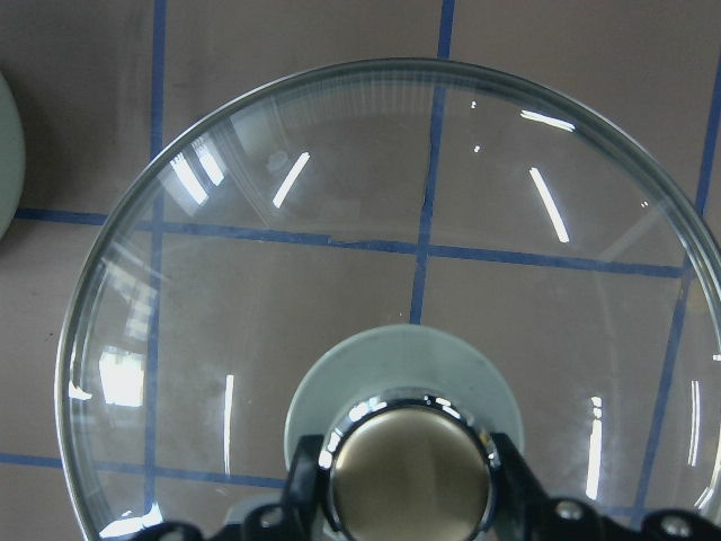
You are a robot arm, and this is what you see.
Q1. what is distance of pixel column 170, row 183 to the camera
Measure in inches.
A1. 7.7 inches

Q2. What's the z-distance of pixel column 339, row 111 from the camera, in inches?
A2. 8.1 inches

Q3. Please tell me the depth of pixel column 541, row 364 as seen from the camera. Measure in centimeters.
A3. 46.2 centimeters

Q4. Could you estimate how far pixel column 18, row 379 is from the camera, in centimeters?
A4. 48.2 centimeters

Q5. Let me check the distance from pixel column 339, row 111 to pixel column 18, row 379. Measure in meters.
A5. 0.450 meters

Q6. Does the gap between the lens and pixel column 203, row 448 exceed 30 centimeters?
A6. yes

